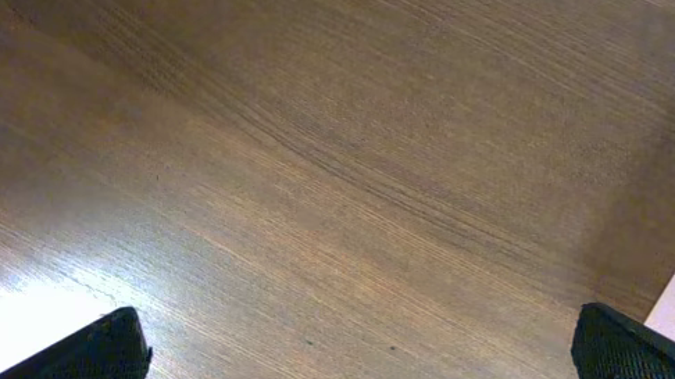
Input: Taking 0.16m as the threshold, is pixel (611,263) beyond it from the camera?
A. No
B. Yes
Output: B
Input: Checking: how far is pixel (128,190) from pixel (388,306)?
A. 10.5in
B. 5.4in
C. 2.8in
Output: A
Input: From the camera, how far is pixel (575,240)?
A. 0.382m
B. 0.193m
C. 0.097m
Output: A
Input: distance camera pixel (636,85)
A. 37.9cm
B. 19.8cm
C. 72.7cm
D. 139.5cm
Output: A
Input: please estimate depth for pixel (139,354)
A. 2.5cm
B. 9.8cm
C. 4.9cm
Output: B
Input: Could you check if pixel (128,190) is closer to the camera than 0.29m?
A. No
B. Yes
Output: A
